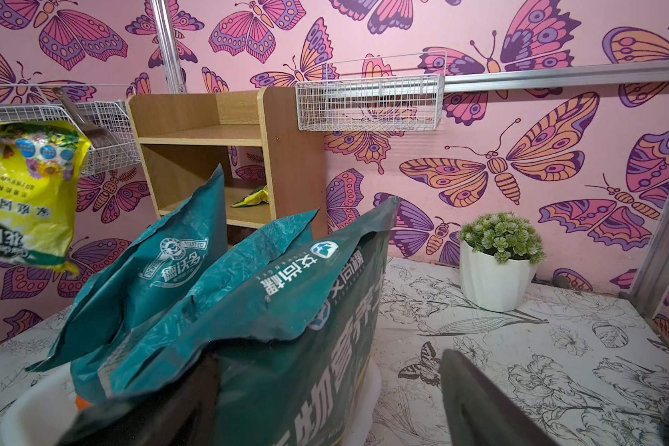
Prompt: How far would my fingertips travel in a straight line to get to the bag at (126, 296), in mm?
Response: about 246 mm

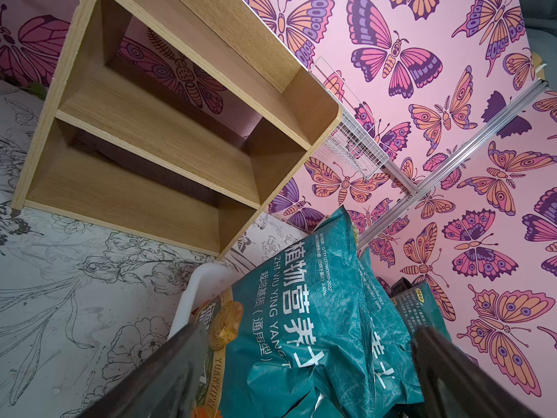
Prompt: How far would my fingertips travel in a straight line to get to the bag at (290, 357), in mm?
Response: about 163 mm

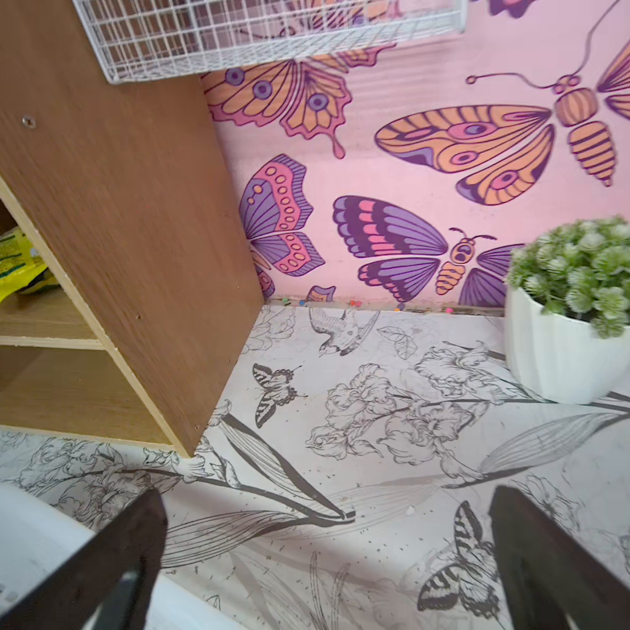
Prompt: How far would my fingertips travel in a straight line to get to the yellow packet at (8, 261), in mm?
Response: about 398 mm

